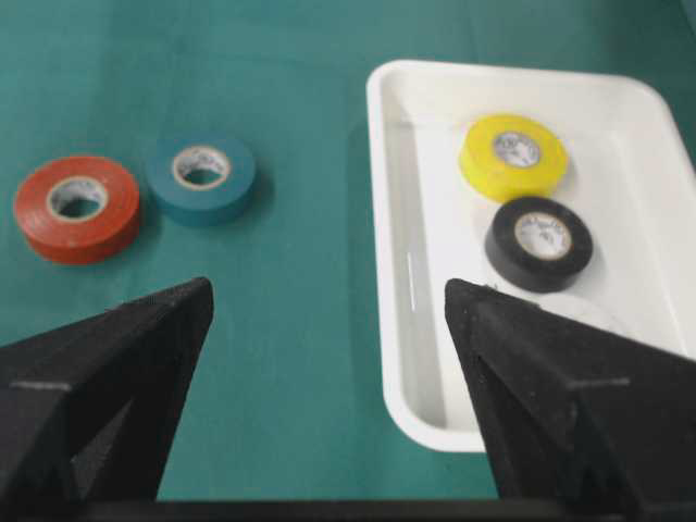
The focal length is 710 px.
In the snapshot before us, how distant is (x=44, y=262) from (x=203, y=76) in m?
0.19

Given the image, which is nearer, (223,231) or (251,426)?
(251,426)

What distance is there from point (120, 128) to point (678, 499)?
47.9 cm

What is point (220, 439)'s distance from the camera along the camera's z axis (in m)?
0.38

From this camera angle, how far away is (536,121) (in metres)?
0.54

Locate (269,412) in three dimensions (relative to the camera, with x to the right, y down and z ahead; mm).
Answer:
(-42, 78, 390)

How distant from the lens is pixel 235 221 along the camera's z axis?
0.46 meters

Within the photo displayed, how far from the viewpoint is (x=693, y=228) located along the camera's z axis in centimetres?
45.4

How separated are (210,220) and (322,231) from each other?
73mm

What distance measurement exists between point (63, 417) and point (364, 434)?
31.2cm

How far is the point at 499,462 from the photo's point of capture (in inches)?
4.80

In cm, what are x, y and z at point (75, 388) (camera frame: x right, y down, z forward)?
(-3.5, 1.5, 9.2)

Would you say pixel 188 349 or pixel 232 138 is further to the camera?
pixel 232 138

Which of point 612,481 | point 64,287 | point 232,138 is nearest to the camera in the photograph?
point 612,481

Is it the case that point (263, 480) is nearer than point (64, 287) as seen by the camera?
Yes

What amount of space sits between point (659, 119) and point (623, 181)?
0.05m

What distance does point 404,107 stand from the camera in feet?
1.71

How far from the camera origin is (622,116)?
532 mm

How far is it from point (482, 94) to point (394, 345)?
9.14 inches

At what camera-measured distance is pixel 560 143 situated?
508 mm

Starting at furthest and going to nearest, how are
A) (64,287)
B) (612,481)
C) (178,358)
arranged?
1. (64,287)
2. (178,358)
3. (612,481)

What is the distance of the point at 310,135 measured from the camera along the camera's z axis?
0.51m

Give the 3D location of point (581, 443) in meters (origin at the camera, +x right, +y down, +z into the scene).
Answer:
(0.029, 0.021, 0.086)
